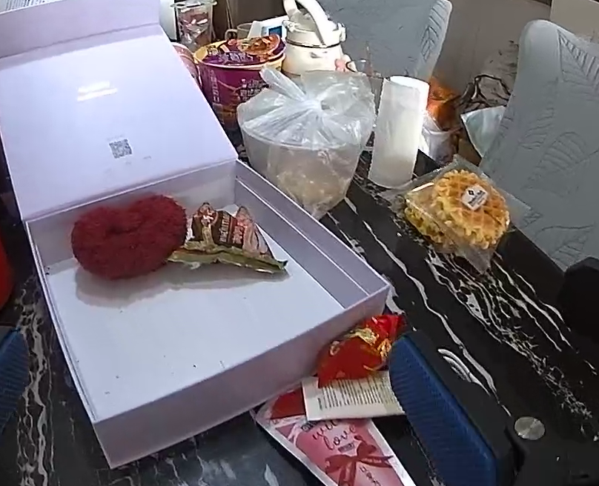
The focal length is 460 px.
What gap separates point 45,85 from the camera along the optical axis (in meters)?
0.41

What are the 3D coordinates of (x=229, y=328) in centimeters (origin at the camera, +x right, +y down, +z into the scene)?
(-5.4, 6.8, 35.3)

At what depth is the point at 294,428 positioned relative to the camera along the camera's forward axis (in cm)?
27.9

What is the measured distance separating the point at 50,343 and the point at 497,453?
34.4cm

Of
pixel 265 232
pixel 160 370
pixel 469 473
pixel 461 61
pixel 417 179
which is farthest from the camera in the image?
pixel 461 61

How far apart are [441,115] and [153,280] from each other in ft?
6.45

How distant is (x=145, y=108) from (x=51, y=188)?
0.14 m

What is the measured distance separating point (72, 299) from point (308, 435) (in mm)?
230

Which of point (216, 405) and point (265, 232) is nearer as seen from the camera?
point (216, 405)

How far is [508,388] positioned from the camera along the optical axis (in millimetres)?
327

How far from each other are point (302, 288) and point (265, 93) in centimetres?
21.3

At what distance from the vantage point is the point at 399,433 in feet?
0.97

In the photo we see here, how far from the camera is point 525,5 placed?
1851 mm

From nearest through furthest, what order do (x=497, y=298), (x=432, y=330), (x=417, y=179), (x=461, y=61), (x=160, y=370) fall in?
1. (x=160, y=370)
2. (x=432, y=330)
3. (x=497, y=298)
4. (x=417, y=179)
5. (x=461, y=61)

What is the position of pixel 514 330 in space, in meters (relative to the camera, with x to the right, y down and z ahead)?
(0.197, 0.081, 0.374)

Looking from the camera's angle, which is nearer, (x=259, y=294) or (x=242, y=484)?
(x=242, y=484)

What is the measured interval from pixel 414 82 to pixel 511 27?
1.99 metres

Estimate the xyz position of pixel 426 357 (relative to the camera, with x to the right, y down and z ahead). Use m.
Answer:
(0.031, 0.027, 0.104)

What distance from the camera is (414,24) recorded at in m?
0.74

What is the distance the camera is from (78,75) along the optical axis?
42.8cm

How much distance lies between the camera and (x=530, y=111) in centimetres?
68.2

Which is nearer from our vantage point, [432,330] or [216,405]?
[216,405]

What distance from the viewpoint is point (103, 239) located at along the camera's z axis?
1.135 ft
